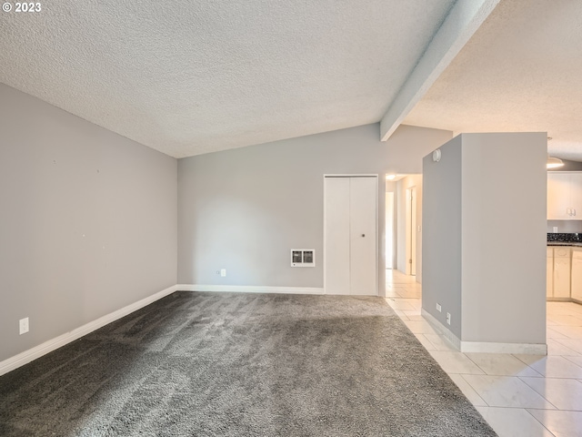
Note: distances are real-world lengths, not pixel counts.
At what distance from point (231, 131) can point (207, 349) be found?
283 cm

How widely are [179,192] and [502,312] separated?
4.78 meters

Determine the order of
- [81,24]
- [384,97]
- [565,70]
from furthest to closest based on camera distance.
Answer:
[384,97], [565,70], [81,24]

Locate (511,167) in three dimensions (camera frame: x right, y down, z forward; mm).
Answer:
(2128, -487, 2309)

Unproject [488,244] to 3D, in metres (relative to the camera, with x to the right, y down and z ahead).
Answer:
(1.94, 0.25, 2.34)

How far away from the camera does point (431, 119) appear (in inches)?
148

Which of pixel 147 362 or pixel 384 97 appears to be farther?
pixel 384 97

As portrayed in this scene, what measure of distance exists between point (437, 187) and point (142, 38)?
123 inches

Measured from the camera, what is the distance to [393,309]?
3482mm

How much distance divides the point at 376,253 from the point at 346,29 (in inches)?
129

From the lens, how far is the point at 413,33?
2.02 m

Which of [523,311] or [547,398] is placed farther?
[523,311]

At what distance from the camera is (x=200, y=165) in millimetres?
4340

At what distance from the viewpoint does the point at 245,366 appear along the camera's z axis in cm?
207

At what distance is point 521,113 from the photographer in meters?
3.20

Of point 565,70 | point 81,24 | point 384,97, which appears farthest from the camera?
point 384,97

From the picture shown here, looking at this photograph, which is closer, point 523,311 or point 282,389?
point 282,389

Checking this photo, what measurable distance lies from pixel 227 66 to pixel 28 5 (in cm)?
121

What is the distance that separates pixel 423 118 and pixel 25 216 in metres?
4.98

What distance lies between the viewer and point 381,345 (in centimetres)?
245

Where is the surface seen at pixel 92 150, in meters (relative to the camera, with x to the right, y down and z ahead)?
(-2.32, -0.79, 2.79)

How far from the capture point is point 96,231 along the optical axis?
9.36ft

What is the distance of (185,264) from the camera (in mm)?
4363
